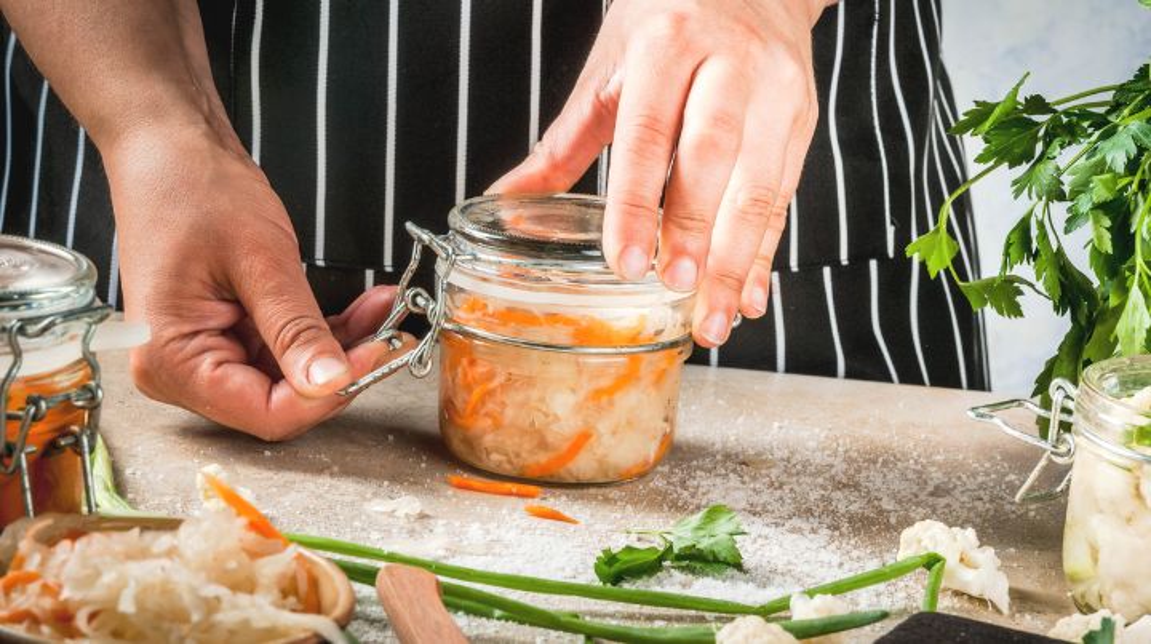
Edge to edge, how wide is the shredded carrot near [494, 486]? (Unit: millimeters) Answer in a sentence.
The estimated width of the shredded carrot near [494, 486] is 4 millimeters.
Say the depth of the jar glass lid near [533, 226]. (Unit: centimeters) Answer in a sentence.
The z-distance from the camera to the jar glass lid near [533, 226] is 72.9 centimeters.
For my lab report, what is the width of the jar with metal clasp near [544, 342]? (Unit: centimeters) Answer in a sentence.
The span of the jar with metal clasp near [544, 342] from edge to edge is 9.5 centimeters.
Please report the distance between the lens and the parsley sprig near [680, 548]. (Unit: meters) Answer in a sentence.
The estimated depth of the parsley sprig near [680, 548] from the camera is 0.683 meters.
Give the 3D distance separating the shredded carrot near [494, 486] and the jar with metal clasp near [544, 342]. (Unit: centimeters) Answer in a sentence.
The shredded carrot near [494, 486] and the jar with metal clasp near [544, 342] are 5.9 centimeters apart.
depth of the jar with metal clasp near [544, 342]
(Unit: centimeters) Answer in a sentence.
The distance between the lens and the jar with metal clasp near [544, 342] is 71.6 centimeters.
